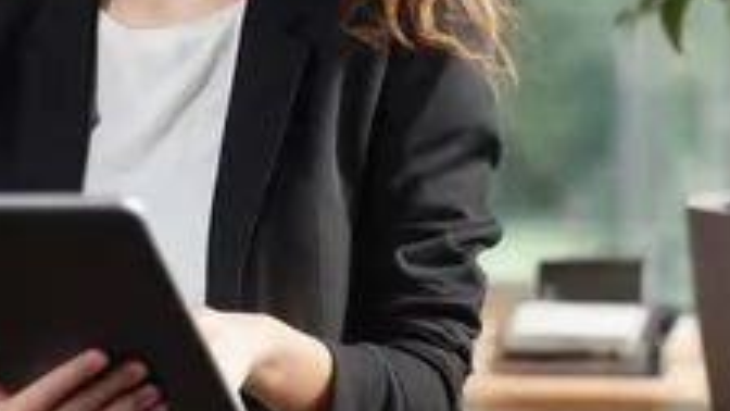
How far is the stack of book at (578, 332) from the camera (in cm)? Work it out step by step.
Opposite edges: (502, 332), (666, 339)
Real size ≈ 18.9 cm
Size in the image = √((666 − 502)² + (339 − 332)²) = 164 px
Focal length ≈ 2770 px
Depth = focal length × real size ÷ size in the image = 2770 × 18.9 ÷ 164 = 319.2 cm
